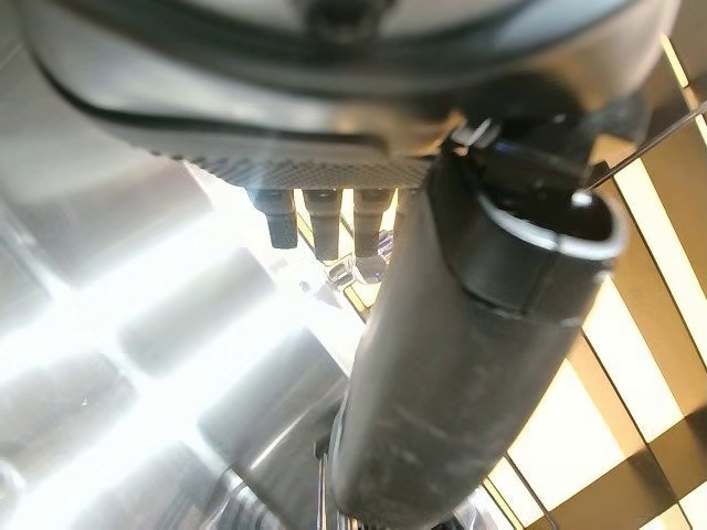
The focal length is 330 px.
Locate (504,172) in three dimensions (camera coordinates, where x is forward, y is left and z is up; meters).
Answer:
(0.053, -0.021, 0.017)

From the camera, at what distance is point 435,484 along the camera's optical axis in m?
0.078

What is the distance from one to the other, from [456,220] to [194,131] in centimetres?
4.5

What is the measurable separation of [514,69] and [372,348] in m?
0.056

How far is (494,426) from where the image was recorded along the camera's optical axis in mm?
66

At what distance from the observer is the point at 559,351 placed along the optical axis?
0.193ft

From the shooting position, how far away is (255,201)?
0.344 ft

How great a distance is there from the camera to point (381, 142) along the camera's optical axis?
59mm

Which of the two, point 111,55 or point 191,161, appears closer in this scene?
point 111,55

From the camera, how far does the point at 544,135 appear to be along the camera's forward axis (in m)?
0.050

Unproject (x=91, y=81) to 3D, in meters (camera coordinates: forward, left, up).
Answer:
(0.046, 0.039, 0.028)

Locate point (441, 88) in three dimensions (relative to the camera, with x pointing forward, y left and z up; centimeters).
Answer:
(4.6, -1.0, 2.6)

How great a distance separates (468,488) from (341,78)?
8.7cm

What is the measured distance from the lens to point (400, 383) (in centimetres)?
6.9

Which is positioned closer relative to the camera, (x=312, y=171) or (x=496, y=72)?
(x=496, y=72)

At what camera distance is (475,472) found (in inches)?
2.94

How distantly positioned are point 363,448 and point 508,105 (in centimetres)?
7.8

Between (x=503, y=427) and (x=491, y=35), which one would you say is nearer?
(x=491, y=35)

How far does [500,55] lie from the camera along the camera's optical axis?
4.3 cm

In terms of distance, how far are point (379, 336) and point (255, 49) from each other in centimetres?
5.4

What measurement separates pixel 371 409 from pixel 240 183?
0.060m
